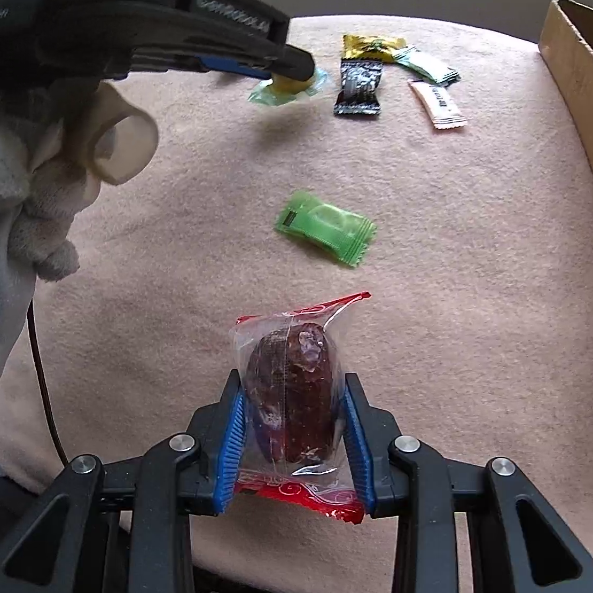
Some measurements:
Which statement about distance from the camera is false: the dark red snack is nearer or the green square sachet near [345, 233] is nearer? the green square sachet is nearer
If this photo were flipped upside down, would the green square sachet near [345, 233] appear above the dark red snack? no
